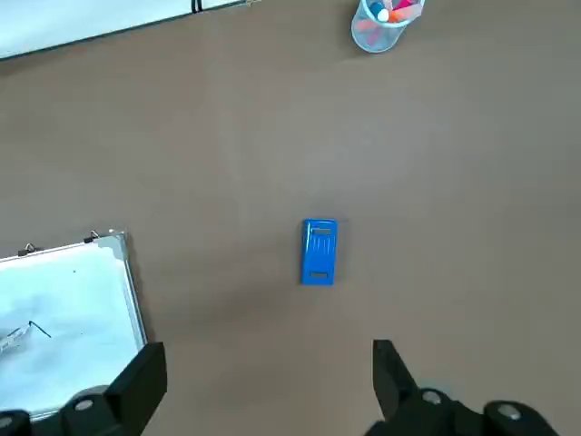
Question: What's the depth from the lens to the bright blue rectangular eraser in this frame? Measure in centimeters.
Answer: 56.3cm

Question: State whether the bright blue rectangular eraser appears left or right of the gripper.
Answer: right

